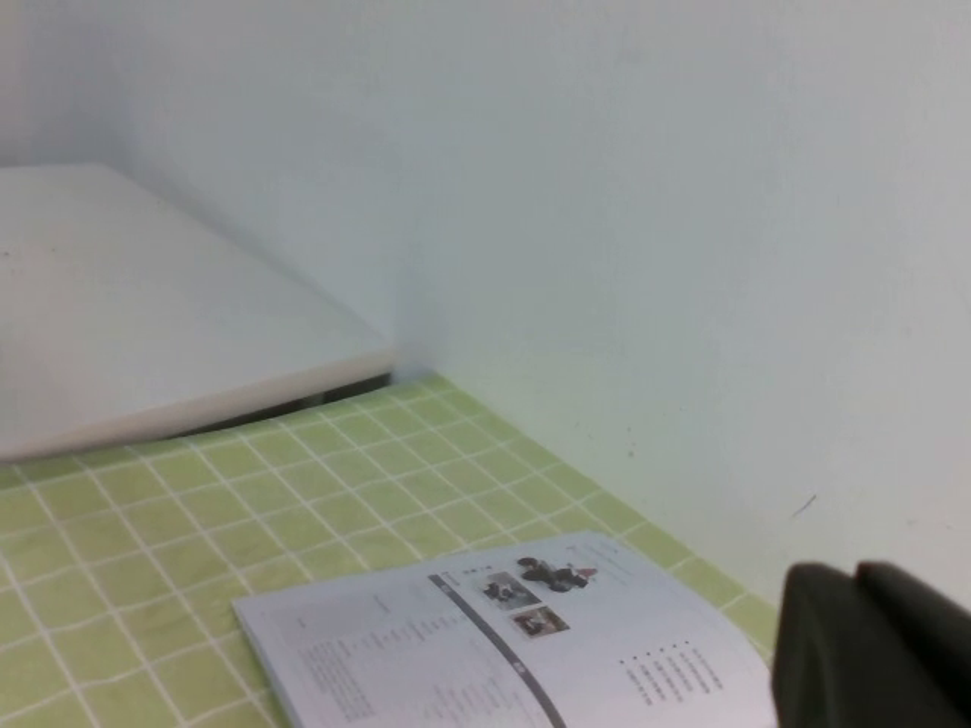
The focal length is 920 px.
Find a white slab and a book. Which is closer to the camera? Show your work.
White slab: pixel (138, 317), depth ≈ 91.4 cm
Book: pixel (516, 652), depth ≈ 55.4 cm
Compare the depths: 55.4 < 91.4
Closer to the camera: book
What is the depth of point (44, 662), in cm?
52.0
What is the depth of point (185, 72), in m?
1.144
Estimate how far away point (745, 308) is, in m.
0.654
